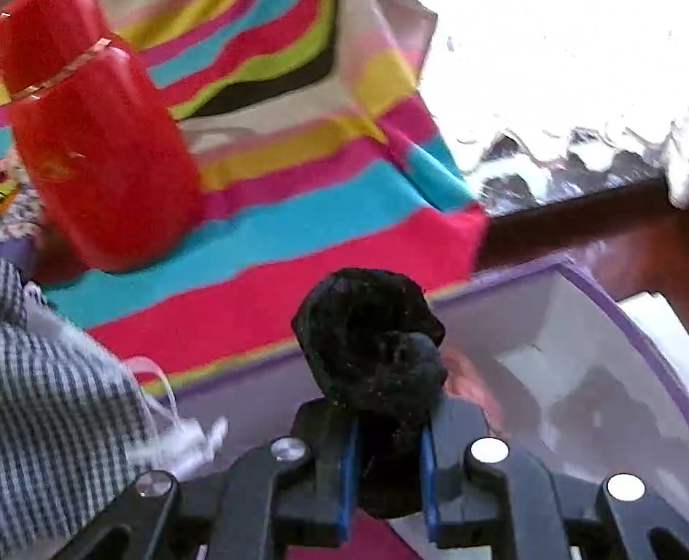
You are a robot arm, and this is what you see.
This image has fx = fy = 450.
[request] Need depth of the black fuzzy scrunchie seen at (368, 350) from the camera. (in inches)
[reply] About 3.8 in from the camera.
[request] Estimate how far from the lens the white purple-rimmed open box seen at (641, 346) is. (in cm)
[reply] Somewhere near 22.5 cm.
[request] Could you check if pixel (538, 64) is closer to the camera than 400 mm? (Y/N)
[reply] N
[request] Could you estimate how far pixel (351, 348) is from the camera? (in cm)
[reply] Its depth is about 9.8 cm.
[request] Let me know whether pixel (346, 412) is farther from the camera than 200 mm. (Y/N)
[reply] N
